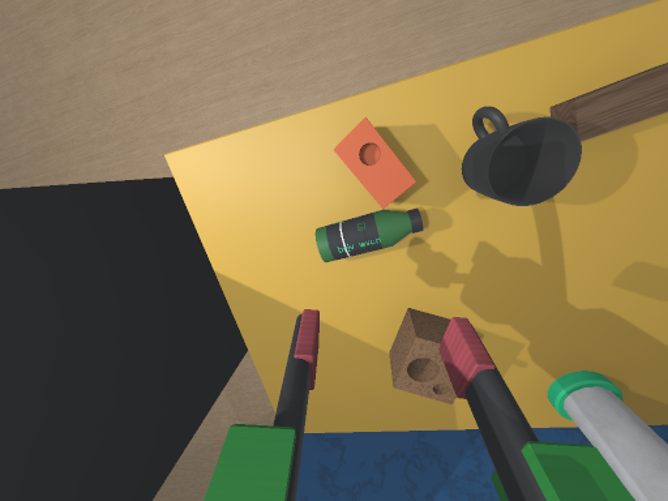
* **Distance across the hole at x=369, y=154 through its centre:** 2.2 centimetres
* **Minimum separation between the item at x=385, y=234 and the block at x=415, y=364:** 11.6 centimetres
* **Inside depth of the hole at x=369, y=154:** 1.4 centimetres
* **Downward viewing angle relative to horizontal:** 69 degrees
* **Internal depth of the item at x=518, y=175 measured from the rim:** 7.0 centimetres
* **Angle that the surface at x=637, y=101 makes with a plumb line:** 90 degrees
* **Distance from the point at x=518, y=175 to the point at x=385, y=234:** 17.5 centimetres
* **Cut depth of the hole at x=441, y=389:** 0.9 centimetres
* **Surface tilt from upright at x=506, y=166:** 90 degrees
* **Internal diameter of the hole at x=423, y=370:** 4.3 centimetres
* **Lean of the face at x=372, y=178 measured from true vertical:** 90 degrees
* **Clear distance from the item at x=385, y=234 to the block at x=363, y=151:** 1.0 centimetres
